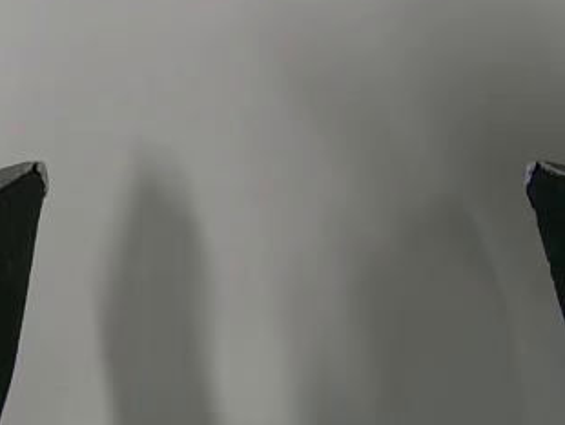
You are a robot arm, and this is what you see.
i need the depth for the point at (427, 77)
1: 0.130 m
2: 0.266 m
1

i need the depth for the point at (405, 238)
1: 0.121 m
2: 0.446 m
3: 0.232 m
4: 0.063 m
1

i need the depth for the point at (203, 192)
1: 0.078 m
2: 0.235 m
3: 0.135 m
3

i need the depth for the point at (429, 254)
1: 0.203 m
2: 0.118 m
2

i need the depth for the point at (93, 334)
1: 0.078 m
2: 0.130 m
2

i need the depth for the point at (310, 283)
1: 0.040 m
2: 0.124 m
3: 0.219 m
4: 0.070 m
2

Between the point at (93, 334) and the point at (305, 325), how far is it?
1: 0.134 m
2: 0.072 m
3: 0.248 m
4: 0.039 m
4

